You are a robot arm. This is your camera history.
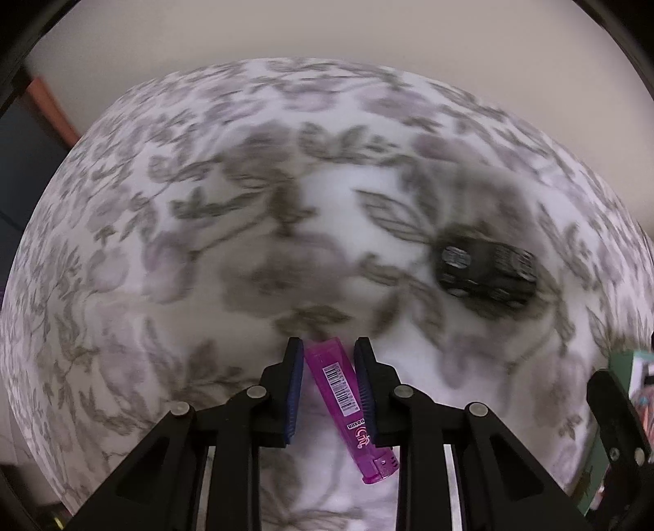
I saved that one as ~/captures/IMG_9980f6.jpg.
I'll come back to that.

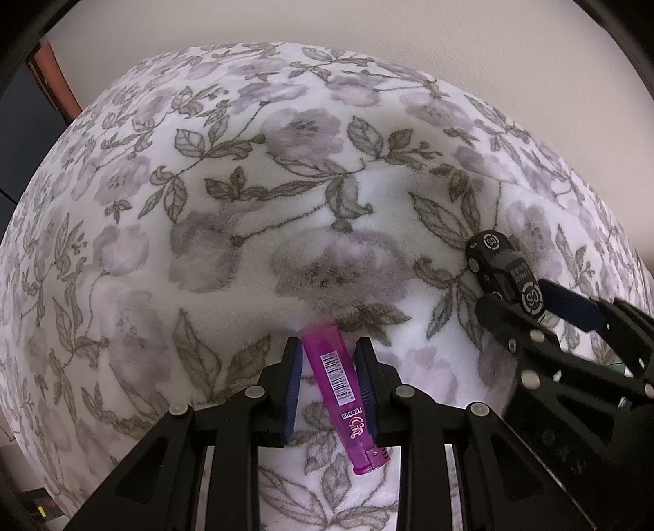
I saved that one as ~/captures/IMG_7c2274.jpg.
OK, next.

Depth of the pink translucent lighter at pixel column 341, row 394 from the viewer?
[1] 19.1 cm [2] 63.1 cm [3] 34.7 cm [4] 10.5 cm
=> 4
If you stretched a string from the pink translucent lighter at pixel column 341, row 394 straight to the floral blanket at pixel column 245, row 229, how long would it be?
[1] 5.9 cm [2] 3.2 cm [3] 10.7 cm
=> 3
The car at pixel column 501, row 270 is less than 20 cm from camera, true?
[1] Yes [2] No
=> 1
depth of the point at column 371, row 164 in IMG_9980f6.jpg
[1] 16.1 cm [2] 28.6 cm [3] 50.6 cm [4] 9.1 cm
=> 1
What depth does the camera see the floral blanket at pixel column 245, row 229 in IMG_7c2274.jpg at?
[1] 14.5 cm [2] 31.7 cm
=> 1
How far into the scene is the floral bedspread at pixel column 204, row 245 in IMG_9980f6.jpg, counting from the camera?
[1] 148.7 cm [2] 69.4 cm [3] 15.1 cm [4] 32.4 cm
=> 3
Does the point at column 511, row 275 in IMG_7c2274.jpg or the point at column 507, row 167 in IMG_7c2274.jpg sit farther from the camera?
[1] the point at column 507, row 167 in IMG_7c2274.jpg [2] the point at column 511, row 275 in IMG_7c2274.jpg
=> 1
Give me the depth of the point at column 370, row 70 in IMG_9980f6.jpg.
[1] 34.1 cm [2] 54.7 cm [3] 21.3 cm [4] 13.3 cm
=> 3
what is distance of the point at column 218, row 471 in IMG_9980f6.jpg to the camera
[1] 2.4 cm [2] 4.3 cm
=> 2
